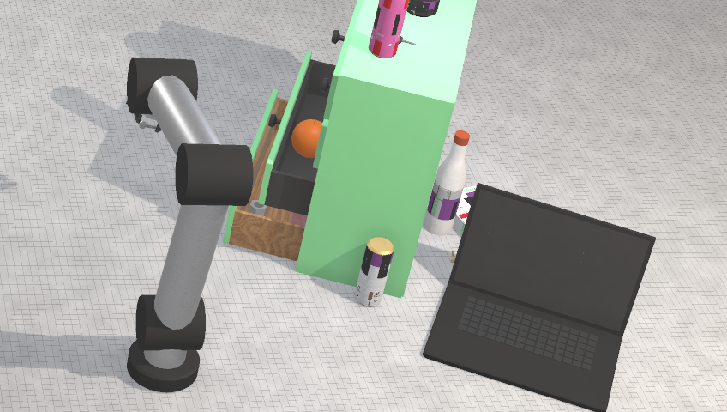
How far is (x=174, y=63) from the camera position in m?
3.15

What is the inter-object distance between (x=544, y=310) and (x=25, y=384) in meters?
1.04

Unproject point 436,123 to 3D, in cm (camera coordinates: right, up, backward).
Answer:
(13.3, 15.0, -336.2)

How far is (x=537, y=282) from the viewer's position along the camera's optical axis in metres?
3.61

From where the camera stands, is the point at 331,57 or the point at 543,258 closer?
the point at 543,258

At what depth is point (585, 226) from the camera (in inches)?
139.54

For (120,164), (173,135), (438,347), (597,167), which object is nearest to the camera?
(173,135)

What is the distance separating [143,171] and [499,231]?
2.442 feet

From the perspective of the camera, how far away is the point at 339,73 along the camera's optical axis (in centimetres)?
334.1

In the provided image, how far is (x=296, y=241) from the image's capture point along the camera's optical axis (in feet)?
11.74

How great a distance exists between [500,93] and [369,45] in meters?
0.93

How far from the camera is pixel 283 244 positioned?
3586 millimetres

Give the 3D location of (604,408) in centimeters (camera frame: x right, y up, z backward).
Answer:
(44.7, -37.4, -342.4)

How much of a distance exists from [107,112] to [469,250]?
2.813 ft

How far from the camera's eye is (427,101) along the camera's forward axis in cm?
334.1

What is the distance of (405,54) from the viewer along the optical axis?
3.44 meters

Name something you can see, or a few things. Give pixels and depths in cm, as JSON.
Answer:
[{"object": "can", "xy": [374, 271], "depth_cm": 349.7}, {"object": "laptop", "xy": [539, 298], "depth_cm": 361.7}]

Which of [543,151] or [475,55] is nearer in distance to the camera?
[543,151]
